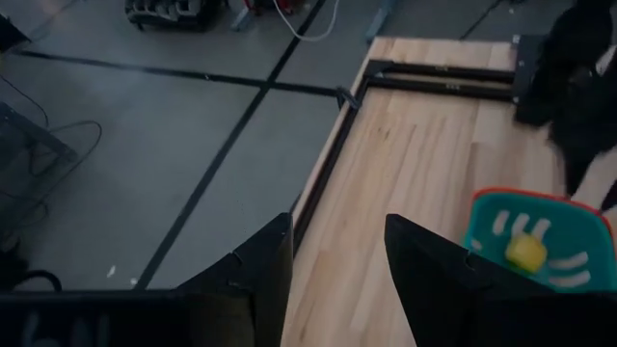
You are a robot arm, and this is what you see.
I'm wondering how far pixel (x=110, y=57) is from pixel (x=599, y=96). Use m.
3.62
When you look at this photo, can you tell me which of the two, pixel (x=110, y=57) or pixel (x=276, y=54), is positioned farther away from the camera that took it?
pixel (x=110, y=57)
which one is more distant pixel (x=529, y=77) or pixel (x=350, y=24)
pixel (x=350, y=24)
How far is pixel (x=110, y=123) from me, looking through this camera? Use m.
2.39
